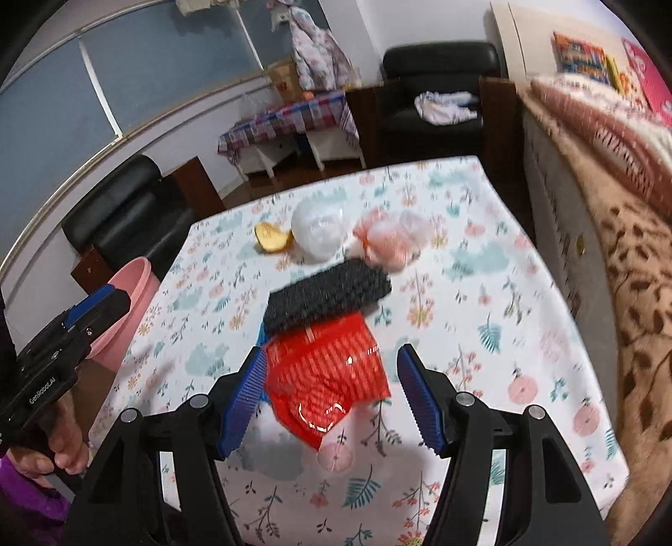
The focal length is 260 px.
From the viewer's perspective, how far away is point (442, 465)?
4.54 inches

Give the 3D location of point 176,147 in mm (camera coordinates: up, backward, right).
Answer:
(1096, -1563, -1256)

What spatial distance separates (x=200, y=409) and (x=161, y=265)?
132.3 cm

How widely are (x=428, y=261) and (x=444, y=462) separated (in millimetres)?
171

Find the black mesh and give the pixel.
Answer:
[326,300]

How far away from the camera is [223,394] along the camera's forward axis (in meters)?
0.081

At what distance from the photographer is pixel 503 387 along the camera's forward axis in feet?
0.439

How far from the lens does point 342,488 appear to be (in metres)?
0.122

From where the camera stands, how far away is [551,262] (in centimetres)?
47.0

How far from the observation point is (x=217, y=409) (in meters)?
0.073

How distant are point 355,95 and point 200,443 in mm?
1516

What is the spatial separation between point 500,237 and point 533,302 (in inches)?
3.22

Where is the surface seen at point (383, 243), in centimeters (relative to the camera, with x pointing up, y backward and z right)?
(3.5, -21.5, 4.2)

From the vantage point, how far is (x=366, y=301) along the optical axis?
183 mm

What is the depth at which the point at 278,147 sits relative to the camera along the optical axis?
1983mm

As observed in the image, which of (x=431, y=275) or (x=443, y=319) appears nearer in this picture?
(x=443, y=319)

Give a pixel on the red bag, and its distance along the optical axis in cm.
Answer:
(326, 378), 14.5 cm

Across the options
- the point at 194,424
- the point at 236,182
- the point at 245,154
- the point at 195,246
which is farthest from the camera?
the point at 236,182

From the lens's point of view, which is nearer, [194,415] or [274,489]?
[194,415]
